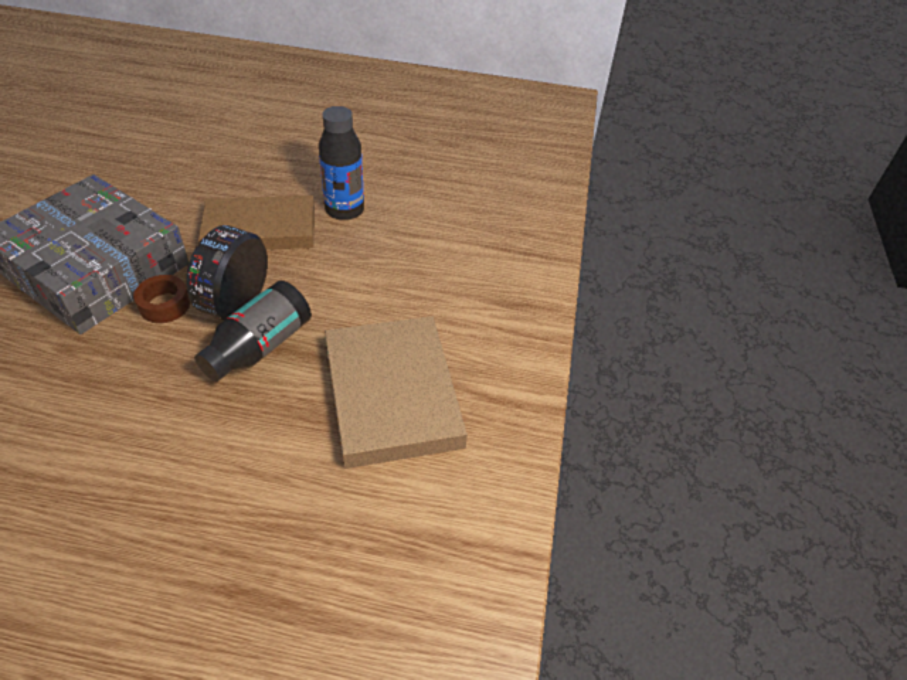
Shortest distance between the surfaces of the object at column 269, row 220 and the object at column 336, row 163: 1.1 centimeters
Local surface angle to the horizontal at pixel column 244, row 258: 90°
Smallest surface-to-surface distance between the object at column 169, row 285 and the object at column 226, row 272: 2.0 centimeters
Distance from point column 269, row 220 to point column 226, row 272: 14.5 centimeters
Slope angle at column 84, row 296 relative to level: 90°
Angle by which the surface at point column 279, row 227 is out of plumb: 90°
